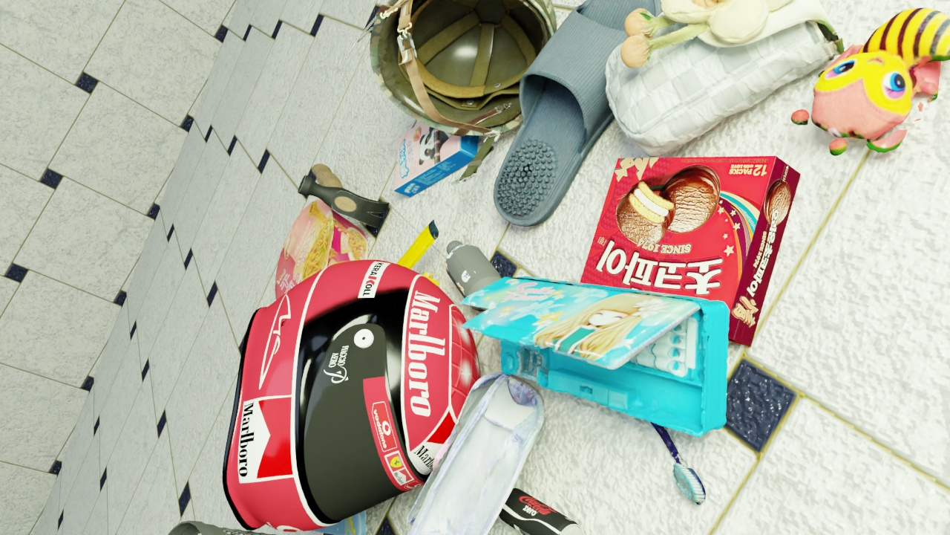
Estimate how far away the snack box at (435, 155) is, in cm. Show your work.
Edge pixels: (397, 153), (476, 152)
Actual span ~ 10.6 cm
Span in the image = sqrt((476 - 397)**2 + (153 - 152)**2) = 79 px
Focal length ~ 680 px
Distance from the camera = focal length * actual span / span in the image = 680 * 10.6 / 79 = 91.2 cm
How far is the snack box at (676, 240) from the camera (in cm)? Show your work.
Edge pixels: (783, 161), (729, 340)
Actual span ~ 15.0 cm
Span in the image = sqrt((783 - 729)**2 + (340 - 161)**2) = 187 px
Distance from the camera = focal length * actual span / span in the image = 680 * 15.0 / 187 = 54.5 cm
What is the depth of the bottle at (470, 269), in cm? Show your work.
Edge pixels: (451, 241), (483, 287)
Actual span ~ 6.2 cm
Span in the image = sqrt((483 - 451)**2 + (287 - 241)**2) = 56 px
Distance from the camera = focal length * actual span / span in the image = 680 * 6.2 / 56 = 75.3 cm
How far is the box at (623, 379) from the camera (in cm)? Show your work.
Edge pixels: (464, 326), (726, 362)
Actual span ~ 20.5 cm
Span in the image = sqrt((726 - 464)**2 + (362 - 326)**2) = 264 px
Distance from the camera = focal length * actual span / span in the image = 680 * 20.5 / 264 = 52.8 cm
